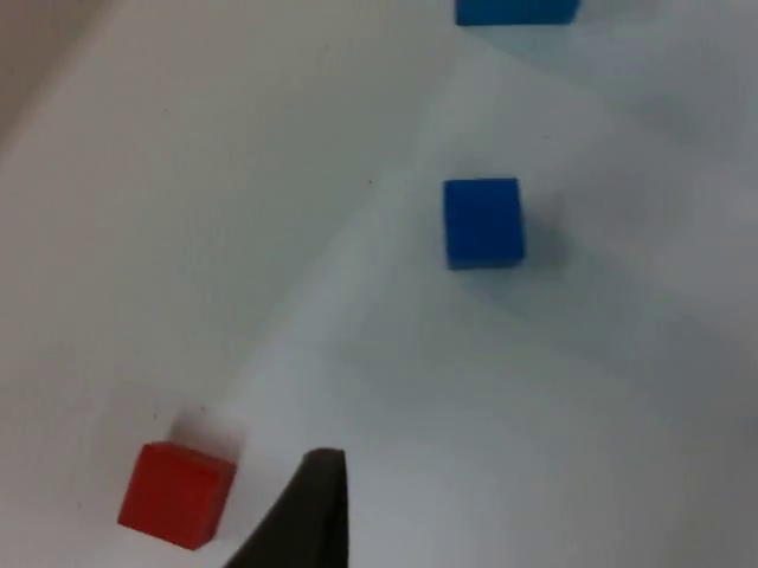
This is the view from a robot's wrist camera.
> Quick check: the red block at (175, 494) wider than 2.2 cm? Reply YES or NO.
YES
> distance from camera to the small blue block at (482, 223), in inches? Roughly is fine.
11
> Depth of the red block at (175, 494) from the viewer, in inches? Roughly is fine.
10
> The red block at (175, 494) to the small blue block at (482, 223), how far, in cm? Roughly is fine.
15
